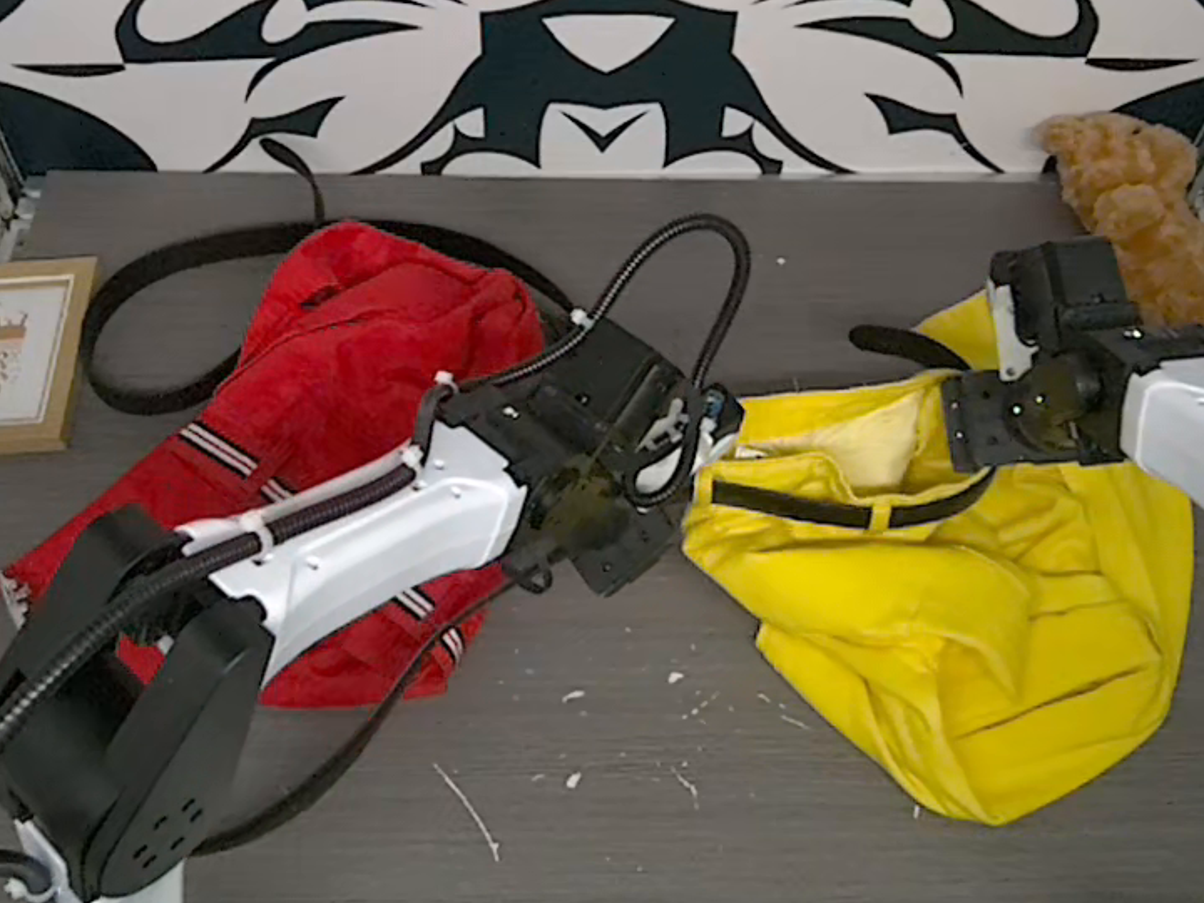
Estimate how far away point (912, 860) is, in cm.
84.7
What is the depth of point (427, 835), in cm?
85.2
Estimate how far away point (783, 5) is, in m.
1.118
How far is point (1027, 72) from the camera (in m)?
1.176
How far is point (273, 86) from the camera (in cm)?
118.3
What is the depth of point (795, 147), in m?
1.245
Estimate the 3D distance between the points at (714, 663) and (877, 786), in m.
0.136
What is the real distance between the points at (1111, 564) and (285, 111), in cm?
80.9
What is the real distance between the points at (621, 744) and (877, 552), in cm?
22.3
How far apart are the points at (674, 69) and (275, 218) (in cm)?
39.5
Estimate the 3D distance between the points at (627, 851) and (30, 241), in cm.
77.2
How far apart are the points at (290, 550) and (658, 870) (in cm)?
45.2
